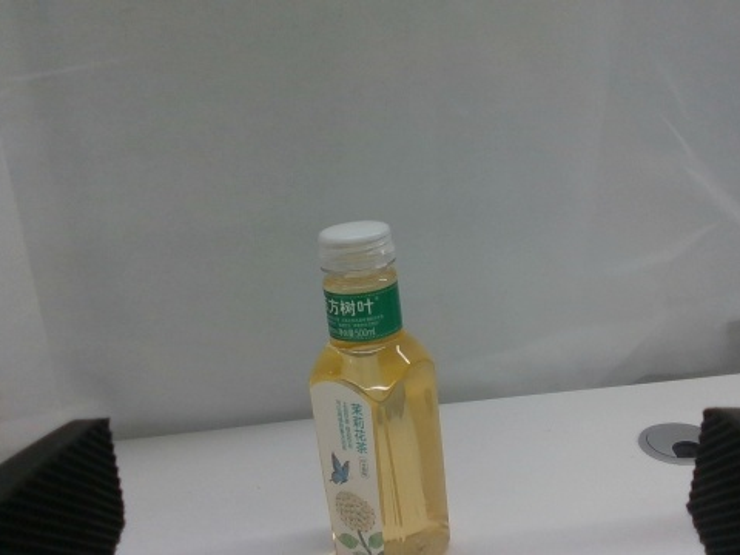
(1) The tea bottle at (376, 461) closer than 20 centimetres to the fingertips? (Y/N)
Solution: N.
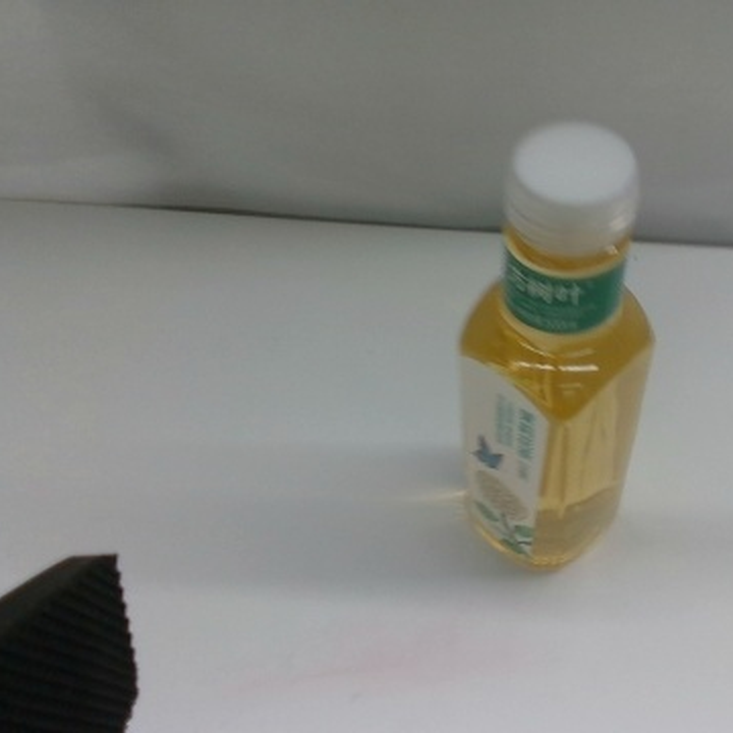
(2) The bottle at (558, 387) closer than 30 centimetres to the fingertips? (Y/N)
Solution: Y.
